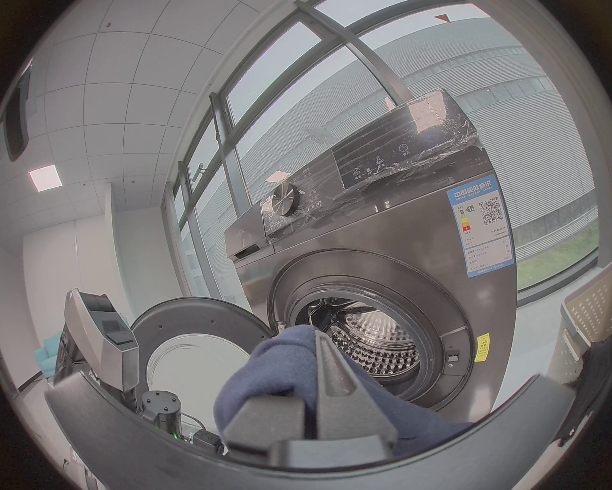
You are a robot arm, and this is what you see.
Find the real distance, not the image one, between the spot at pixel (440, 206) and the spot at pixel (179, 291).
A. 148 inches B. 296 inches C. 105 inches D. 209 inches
A
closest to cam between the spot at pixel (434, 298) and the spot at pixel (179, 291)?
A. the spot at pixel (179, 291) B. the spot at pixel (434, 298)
B
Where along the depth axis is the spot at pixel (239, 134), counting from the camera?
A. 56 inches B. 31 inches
A
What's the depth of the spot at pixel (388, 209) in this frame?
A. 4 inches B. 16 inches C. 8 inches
C
